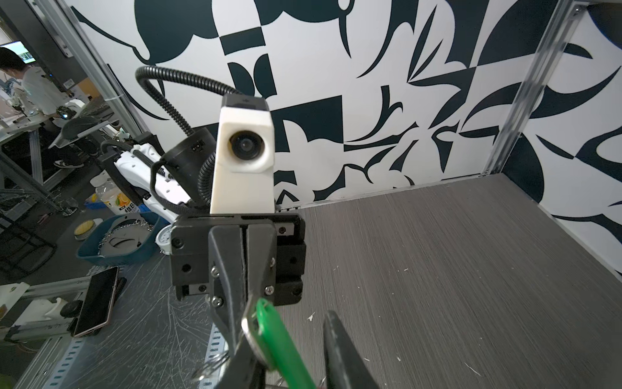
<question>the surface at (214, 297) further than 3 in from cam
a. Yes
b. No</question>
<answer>a. Yes</answer>
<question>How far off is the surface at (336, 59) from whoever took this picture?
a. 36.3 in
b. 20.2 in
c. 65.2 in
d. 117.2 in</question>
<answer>b. 20.2 in</answer>
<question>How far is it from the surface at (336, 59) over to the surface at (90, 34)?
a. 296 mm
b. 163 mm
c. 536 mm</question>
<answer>c. 536 mm</answer>
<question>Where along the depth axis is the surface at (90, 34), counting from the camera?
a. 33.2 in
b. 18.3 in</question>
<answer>b. 18.3 in</answer>
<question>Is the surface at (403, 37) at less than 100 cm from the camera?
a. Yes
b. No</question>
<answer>a. Yes</answer>
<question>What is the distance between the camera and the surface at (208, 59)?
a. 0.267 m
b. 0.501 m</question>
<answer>b. 0.501 m</answer>
